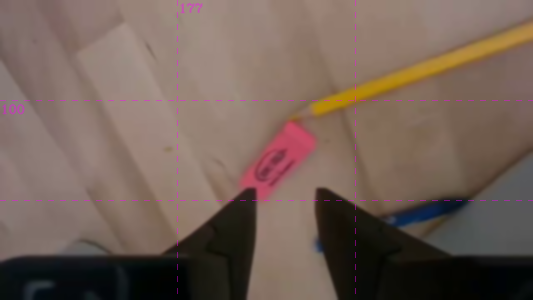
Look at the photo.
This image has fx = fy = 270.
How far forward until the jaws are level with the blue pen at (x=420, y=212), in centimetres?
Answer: 3.1 cm.
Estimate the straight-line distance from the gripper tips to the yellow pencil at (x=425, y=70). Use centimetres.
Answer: 8.9 cm.
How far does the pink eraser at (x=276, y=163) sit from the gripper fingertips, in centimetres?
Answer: 4.7 cm.
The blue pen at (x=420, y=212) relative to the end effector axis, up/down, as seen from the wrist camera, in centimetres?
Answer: 2.7 cm down.
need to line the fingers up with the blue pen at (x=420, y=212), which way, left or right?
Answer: Right.
